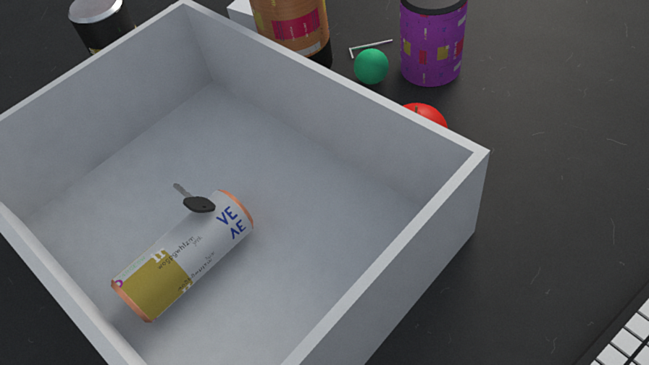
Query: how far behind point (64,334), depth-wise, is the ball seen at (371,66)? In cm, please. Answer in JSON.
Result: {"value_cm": 12.7}
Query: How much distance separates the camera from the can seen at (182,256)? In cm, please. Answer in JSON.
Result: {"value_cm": 46.4}
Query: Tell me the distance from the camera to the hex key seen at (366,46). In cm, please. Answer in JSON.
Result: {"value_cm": 69.0}
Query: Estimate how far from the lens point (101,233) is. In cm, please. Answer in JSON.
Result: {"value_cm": 55.2}
